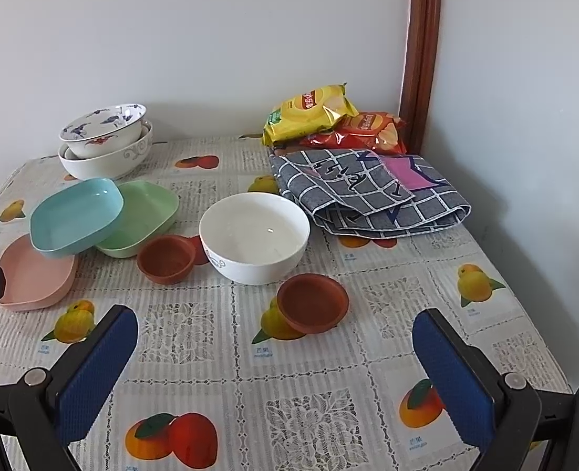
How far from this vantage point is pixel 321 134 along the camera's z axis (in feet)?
1.95

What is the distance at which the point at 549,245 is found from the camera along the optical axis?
40.8 cm

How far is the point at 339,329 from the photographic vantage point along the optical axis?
32.9cm

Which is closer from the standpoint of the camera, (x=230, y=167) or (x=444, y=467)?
(x=444, y=467)

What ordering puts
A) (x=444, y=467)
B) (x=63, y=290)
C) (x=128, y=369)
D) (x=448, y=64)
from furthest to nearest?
(x=448, y=64) → (x=63, y=290) → (x=128, y=369) → (x=444, y=467)

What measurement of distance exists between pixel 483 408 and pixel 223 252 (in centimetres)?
33.9

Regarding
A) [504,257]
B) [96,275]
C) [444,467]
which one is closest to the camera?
[444,467]

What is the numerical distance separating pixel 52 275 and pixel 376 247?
43.9cm

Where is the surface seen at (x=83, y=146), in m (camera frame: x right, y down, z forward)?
(-0.355, -0.149, 0.463)

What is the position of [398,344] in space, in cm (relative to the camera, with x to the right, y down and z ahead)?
(11.4, 11.4, 31.2)

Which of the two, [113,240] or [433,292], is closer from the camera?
[433,292]

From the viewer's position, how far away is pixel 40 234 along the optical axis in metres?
0.35

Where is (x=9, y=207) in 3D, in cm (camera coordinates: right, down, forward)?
(-54.9, -4.5, 45.8)

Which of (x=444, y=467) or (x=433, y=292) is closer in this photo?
(x=444, y=467)

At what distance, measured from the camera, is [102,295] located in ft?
1.12

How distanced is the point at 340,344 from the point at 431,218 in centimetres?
22.4

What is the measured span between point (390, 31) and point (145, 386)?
2.616 feet

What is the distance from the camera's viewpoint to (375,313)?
1.120 ft

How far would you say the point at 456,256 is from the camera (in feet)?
1.35

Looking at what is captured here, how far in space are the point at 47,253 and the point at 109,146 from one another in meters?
0.25

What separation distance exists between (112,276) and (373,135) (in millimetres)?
485

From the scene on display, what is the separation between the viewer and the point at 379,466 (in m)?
0.22

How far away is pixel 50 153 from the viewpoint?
24.33 inches
